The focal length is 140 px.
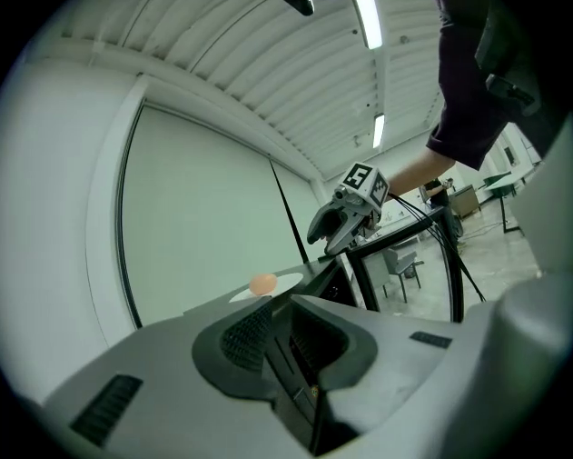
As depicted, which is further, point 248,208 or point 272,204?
point 272,204

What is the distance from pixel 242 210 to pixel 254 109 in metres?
1.418

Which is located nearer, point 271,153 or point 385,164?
point 271,153

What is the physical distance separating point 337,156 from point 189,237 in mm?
3727

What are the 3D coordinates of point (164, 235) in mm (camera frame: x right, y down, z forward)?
(-614, 32, 555)

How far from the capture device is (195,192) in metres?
0.797

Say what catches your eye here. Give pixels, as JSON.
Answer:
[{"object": "egg", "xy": [261, 284]}]

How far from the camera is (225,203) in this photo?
999 mm

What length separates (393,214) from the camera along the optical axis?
302.4 centimetres

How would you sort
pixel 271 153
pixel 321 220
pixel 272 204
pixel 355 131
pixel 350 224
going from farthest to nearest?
pixel 355 131, pixel 271 153, pixel 272 204, pixel 321 220, pixel 350 224

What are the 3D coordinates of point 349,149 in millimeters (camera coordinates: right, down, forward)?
(1596, -2033, 3025)

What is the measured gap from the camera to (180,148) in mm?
772

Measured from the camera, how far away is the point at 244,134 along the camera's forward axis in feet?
4.784

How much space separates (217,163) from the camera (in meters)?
1.063

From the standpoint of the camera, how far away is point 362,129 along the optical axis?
92.96 inches

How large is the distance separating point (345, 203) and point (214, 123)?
1.623m

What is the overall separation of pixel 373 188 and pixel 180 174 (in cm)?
103.9

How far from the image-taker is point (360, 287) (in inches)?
14.18
